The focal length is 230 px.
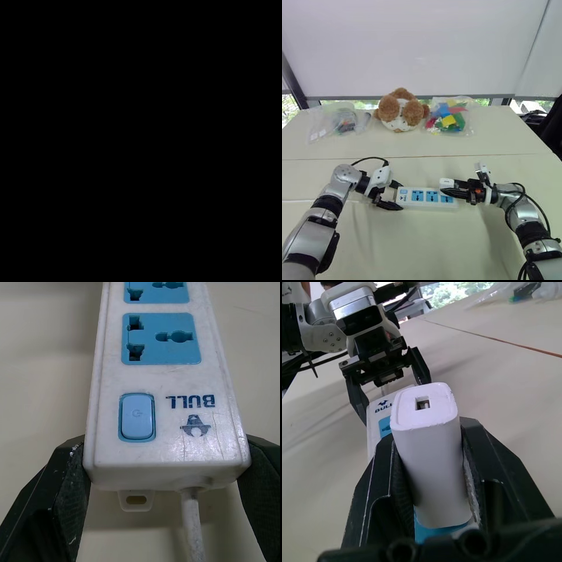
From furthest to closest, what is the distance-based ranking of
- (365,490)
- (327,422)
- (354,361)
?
(327,422)
(354,361)
(365,490)

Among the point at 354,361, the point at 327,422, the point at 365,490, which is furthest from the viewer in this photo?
the point at 327,422

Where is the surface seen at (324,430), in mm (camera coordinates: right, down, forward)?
(-126, 12, 290)

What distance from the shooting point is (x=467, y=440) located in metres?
0.07

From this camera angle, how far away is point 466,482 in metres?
0.08

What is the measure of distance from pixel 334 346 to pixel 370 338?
88 mm

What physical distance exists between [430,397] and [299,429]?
0.967 feet

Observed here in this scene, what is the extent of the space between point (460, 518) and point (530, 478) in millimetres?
34

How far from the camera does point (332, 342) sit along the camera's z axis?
0.28 meters

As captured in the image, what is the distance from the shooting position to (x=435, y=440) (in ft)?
0.23

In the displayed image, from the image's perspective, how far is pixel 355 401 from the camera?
0.22m

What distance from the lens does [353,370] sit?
0.23m

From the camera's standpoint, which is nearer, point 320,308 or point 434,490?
point 434,490

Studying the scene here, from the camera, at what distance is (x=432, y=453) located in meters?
0.07

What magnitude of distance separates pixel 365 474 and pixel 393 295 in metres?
0.18

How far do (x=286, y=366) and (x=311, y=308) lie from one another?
3.60 inches

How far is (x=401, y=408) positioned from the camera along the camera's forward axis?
7.9 centimetres

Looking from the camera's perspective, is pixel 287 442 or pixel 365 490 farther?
pixel 287 442

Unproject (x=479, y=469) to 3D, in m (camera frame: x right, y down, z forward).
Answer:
(0.015, 0.013, 0.062)

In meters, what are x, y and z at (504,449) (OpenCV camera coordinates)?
(0.024, 0.008, 0.068)

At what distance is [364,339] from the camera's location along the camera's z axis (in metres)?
0.22

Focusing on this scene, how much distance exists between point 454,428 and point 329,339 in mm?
263
